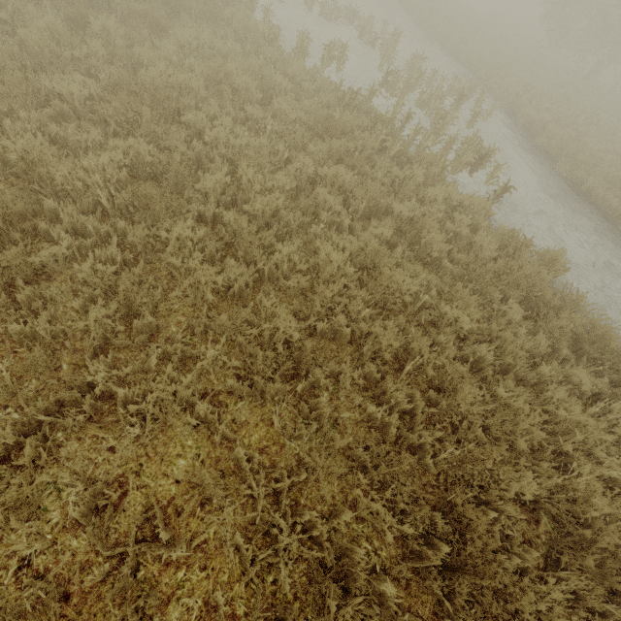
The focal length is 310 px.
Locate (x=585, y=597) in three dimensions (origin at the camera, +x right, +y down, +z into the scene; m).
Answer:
(2.56, 2.67, 2.89)

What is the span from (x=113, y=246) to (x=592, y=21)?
3313 centimetres

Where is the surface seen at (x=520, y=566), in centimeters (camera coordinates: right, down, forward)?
(197, 240, 291)

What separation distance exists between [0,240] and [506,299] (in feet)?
23.3

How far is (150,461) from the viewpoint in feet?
9.00

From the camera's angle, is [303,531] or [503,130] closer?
[303,531]

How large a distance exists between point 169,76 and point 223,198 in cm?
321

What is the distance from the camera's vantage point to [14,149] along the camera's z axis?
11.9ft

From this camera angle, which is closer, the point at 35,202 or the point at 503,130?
the point at 35,202

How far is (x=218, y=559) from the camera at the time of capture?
8.22 feet

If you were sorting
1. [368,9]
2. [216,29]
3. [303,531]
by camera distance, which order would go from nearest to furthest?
[303,531] < [216,29] < [368,9]

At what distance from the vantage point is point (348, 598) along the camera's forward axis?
2.25 metres

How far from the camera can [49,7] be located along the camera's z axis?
6.29 meters

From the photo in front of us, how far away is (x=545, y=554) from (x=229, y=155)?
653cm

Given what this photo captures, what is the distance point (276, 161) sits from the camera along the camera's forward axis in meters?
5.78

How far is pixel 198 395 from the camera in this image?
10.3 ft

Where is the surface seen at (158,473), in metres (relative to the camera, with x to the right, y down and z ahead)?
(-1.33, 1.42, 2.71)

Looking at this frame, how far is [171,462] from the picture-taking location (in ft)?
9.12

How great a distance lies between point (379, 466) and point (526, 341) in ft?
9.87

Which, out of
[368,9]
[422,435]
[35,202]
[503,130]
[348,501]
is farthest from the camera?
[368,9]

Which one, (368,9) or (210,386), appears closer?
(210,386)

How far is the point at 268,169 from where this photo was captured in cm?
509

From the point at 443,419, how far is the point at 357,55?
14592 mm
